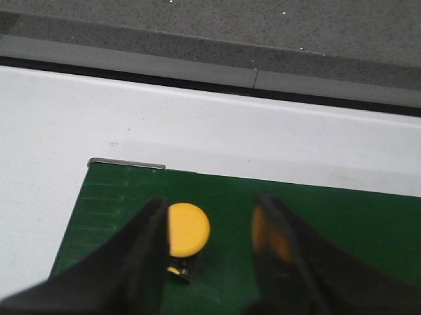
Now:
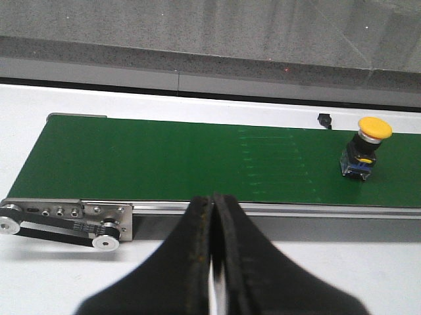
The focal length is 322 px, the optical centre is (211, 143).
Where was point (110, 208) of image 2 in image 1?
out of view
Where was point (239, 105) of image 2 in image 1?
[336, 115]
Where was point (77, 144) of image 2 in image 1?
[127, 222]
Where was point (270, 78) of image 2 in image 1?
[389, 85]
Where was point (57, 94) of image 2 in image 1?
[103, 90]
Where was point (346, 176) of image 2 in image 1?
out of view
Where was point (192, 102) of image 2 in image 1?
[271, 108]
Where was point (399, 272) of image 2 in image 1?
out of view
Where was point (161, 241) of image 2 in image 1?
out of view
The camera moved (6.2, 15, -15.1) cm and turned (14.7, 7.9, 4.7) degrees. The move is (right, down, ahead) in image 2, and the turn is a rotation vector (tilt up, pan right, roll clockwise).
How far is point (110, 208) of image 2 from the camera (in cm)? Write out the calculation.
In image 1: out of view, so can't triangulate
Depth ≈ 34.5 cm
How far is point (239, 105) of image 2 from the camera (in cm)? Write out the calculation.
In image 1: (336, 115)
Lens distortion: small
With the camera's turn undone = (336, 115) rotated by (-14.7, -7.9, -4.7) degrees = (288, 190)
Shift in y = 190 − 105 = 85 px
Pixels from centre = 190 − 143 = 47 px
Depth = (focal length × move down − pixels from centre × move ahead) / shift = (322 × 15 − 47 × (-15.1)) / 85 = (4830 − (-709.7)) / 85 = 5539.7 / 85 = 65.2 cm
